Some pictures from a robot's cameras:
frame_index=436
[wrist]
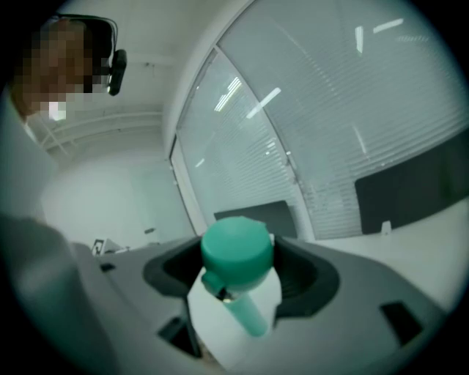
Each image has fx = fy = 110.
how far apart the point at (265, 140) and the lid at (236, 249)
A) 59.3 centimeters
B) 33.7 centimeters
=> A
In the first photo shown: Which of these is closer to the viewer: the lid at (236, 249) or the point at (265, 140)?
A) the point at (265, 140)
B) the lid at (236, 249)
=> B
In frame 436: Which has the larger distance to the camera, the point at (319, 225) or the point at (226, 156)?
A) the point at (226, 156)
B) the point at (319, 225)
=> A
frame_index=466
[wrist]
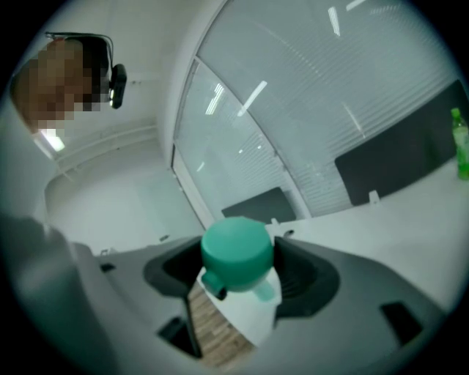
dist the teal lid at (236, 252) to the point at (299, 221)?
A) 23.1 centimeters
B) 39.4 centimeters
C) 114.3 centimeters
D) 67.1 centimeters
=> D
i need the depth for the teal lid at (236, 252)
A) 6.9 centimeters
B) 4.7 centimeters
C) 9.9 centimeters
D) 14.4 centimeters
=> A
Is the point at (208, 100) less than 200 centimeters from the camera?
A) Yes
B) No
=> A
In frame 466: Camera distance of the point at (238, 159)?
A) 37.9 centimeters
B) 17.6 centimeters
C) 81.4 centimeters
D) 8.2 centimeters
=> C
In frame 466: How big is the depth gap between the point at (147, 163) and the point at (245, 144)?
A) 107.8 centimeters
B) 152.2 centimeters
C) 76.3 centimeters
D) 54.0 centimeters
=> B
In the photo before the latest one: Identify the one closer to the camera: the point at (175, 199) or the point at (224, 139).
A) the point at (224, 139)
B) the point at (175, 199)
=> A
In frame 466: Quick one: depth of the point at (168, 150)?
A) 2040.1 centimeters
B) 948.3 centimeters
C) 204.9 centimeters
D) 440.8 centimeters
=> C
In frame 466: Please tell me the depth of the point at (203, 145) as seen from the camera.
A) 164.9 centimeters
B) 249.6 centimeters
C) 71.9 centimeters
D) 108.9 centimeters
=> D
